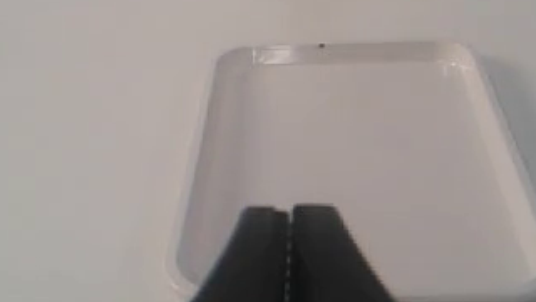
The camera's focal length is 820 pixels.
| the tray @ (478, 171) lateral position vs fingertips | 10.8 cm to the right |
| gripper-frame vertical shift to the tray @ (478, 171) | 15.3 cm down |
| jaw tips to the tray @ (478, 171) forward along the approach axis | 28.6 cm |
